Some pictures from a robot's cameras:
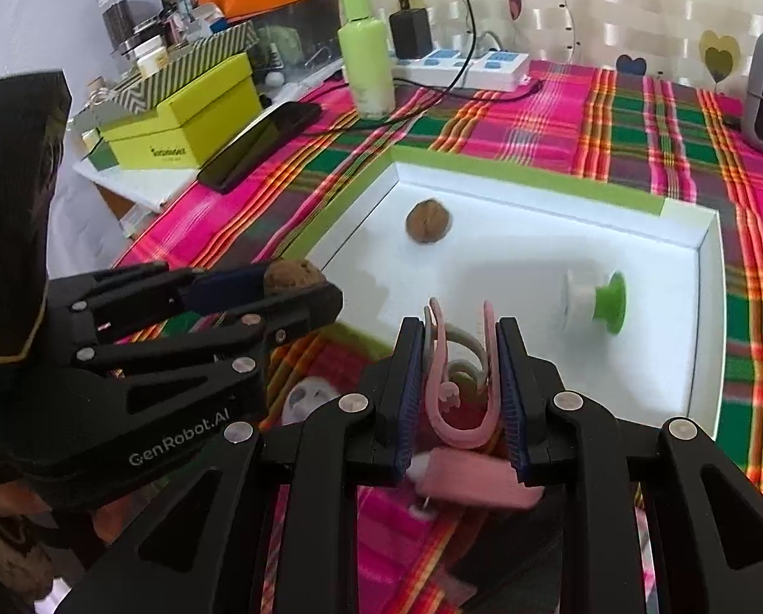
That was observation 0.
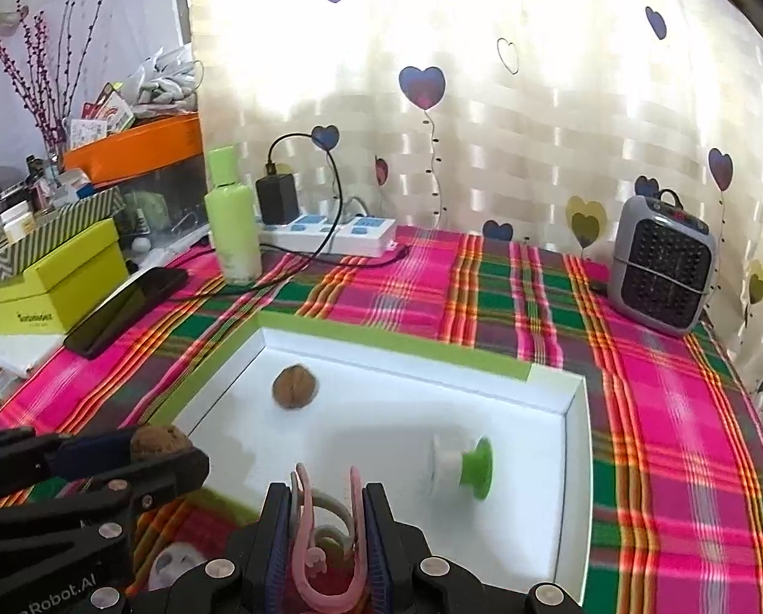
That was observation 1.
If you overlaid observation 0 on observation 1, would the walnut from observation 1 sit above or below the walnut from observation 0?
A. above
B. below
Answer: B
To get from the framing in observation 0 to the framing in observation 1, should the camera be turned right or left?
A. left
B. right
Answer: B
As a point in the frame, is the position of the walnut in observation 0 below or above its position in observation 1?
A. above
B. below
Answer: A
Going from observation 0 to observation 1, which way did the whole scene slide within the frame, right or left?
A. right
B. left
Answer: B
